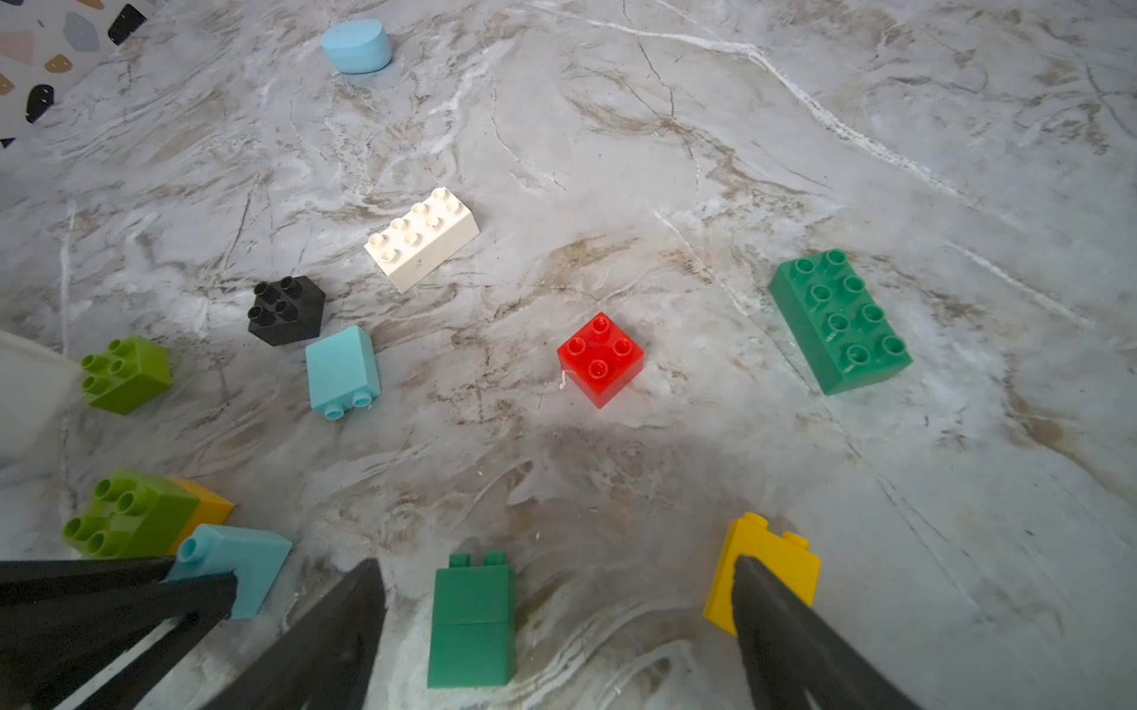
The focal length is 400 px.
Suppose the yellow brick seen at column 783, row 553 is rotated so it points at the white brick seen at column 424, row 238. Does it then point left or right in the camera's view? Left.
If a pointer landed on the yellow brick seen at column 783, row 553 when it was meant for the white brick seen at column 424, row 238, which direction would correct it, right or left? Left.
If the white brick seen at column 424, row 238 is ranked as more distant from the camera than the yellow brick seen at column 783, row 553, is that ranking correct or wrong? Correct.
